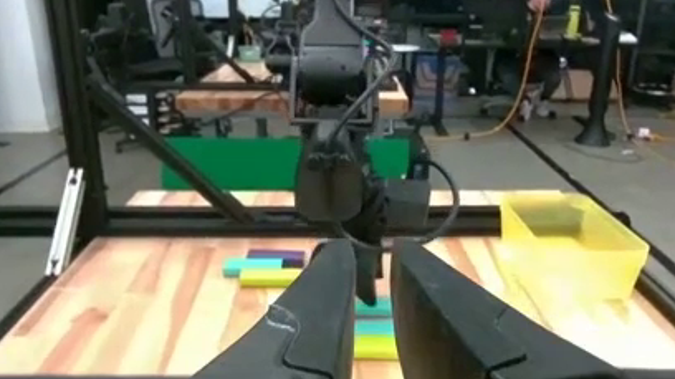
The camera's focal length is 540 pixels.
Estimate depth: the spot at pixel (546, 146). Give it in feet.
roughly 14.0ft

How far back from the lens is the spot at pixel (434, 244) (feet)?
roughly 2.5ft

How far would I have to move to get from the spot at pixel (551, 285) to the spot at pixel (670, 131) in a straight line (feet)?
roughly 15.9ft

